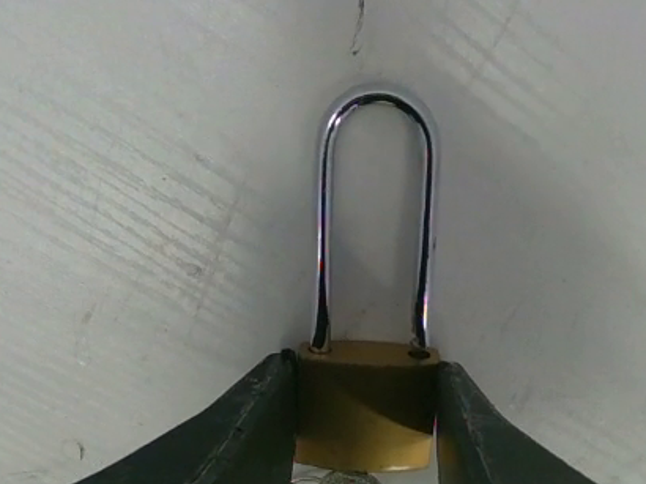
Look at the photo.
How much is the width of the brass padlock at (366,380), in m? 0.024 m
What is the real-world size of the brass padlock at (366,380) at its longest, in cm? 8.0 cm
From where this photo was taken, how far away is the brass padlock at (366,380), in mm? 142 mm
